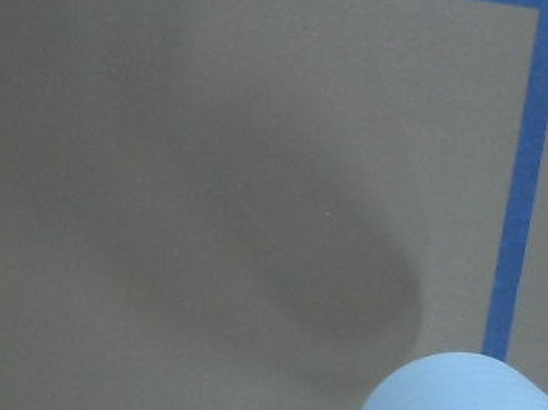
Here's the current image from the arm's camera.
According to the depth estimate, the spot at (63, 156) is 0.229 m from the camera.
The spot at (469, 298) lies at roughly 0.253 m from the camera.
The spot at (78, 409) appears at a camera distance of 0.242 m.
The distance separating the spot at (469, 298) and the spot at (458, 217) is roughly 0.030 m.
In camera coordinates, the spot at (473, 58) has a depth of 0.240 m.
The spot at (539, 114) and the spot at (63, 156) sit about 0.158 m from each other.
